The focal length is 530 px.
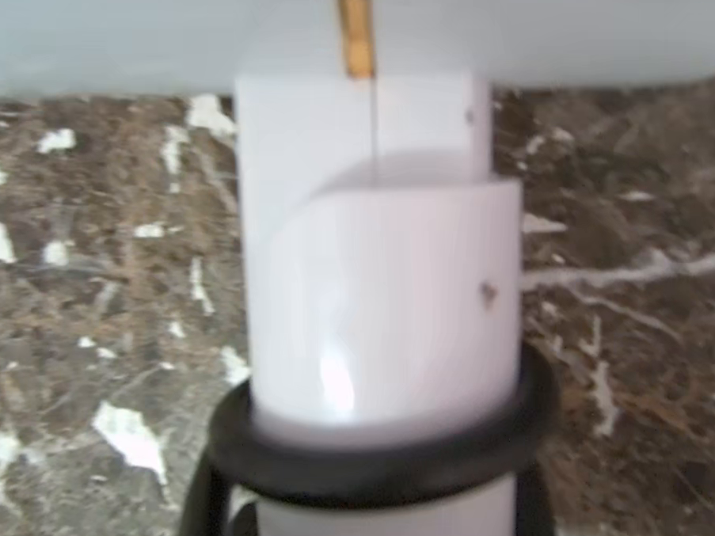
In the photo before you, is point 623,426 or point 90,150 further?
point 90,150

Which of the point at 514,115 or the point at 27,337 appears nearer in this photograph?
the point at 514,115

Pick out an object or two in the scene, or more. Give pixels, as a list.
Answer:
- black cord [381,473]

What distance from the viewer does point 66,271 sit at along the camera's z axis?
0.159m

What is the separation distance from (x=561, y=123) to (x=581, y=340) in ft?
0.160

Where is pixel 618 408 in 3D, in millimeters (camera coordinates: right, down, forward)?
(62, 31, 127)

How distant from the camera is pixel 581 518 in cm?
13.1

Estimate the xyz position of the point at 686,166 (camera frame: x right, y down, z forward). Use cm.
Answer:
(7.6, -2.2, 11.8)

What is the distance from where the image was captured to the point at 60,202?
0.517 feet

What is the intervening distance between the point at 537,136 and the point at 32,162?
14.3 centimetres

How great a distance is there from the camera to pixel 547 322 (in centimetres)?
12.9

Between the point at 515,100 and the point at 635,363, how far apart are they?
0.213 feet

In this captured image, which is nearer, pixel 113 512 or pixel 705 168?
pixel 705 168

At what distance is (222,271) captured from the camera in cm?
14.8

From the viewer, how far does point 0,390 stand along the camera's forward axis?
0.554 ft

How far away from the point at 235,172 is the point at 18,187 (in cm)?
6.9

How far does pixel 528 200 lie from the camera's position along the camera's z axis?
127 mm

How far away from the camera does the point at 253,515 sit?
9.3 cm
